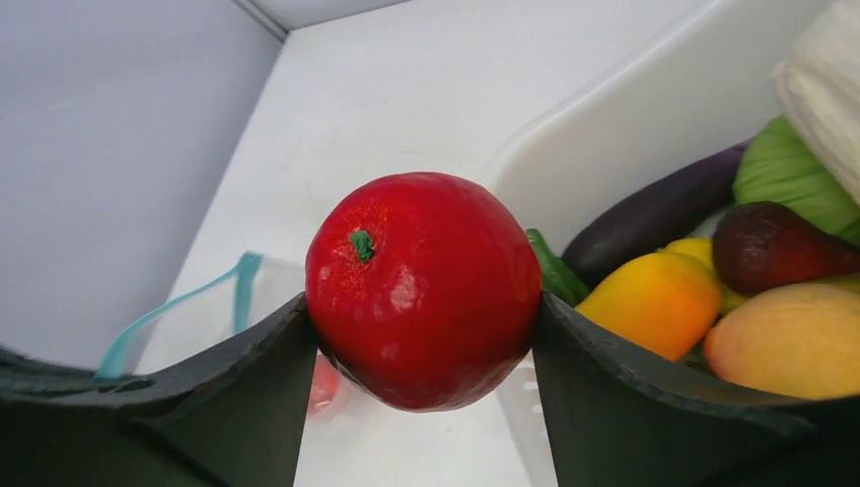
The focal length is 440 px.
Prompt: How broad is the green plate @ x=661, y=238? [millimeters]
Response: not found

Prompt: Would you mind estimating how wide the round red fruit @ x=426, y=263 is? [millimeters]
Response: 69

